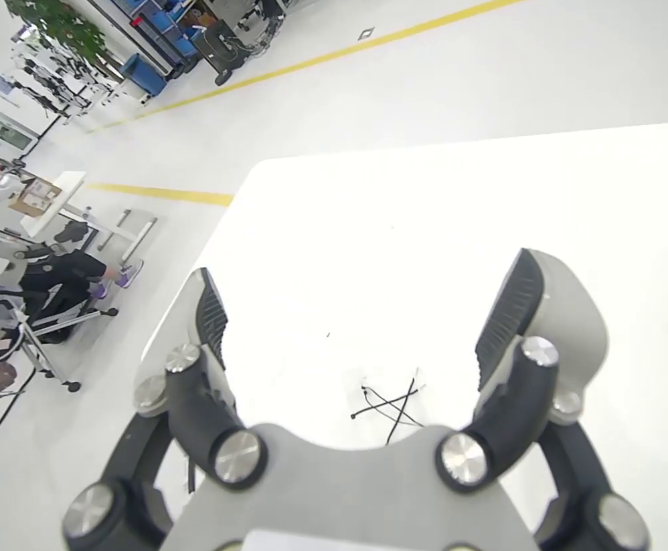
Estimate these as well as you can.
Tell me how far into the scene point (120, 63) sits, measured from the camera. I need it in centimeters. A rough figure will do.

428 cm

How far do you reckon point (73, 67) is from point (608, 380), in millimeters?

6892 mm

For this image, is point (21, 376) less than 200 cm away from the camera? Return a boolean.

false

